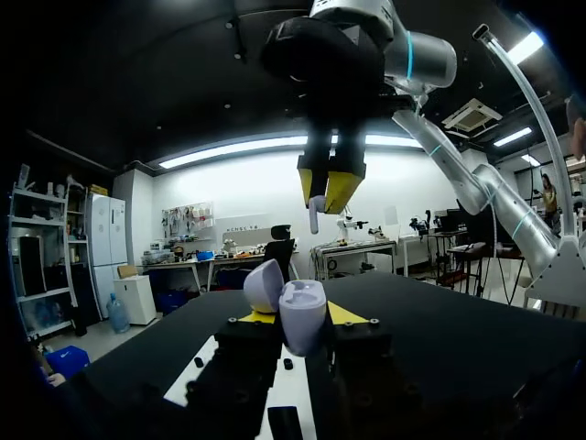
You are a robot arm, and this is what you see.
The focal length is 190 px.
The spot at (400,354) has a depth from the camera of 0.19 m.
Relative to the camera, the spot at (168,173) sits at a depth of 3.04 m.
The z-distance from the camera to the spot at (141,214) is 2.61 m.
